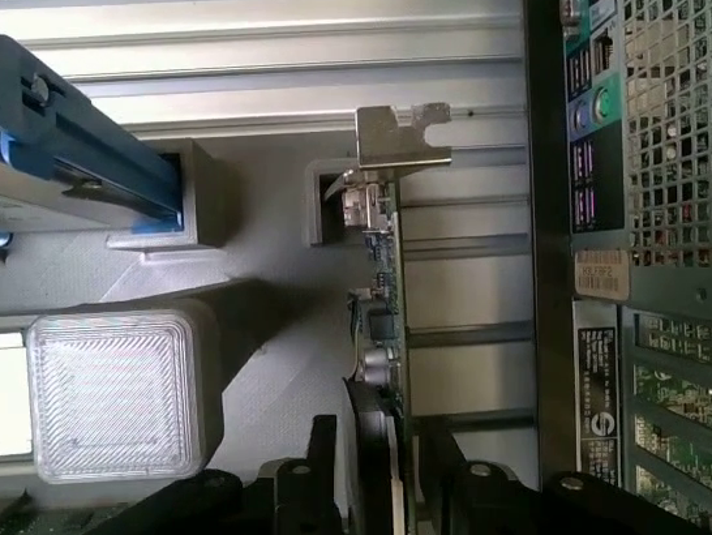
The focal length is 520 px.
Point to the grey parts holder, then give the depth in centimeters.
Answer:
(264,346), 21.7 centimeters

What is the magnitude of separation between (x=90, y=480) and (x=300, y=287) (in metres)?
0.143

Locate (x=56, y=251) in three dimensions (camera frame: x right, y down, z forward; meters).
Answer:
(-0.127, -0.007, 0.213)

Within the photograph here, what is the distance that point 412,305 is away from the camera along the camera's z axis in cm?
22.9

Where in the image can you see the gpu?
(384, 281)

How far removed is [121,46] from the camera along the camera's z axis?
223 mm

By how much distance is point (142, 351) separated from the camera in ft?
0.263

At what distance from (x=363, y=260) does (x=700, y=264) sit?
0.397 ft

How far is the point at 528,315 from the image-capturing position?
231mm

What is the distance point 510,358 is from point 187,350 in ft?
0.589

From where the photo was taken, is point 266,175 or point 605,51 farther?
point 266,175

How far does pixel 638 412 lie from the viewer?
213 mm

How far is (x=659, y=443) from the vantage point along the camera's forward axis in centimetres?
21.4

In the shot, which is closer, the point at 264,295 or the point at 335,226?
the point at 335,226

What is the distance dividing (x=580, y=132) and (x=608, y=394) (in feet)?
0.355

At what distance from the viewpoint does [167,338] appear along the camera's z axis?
0.081 metres

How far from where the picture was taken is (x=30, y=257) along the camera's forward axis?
0.698 feet

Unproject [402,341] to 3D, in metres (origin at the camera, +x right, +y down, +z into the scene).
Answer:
(0.013, 0.020, 0.143)

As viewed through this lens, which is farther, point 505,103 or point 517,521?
point 505,103
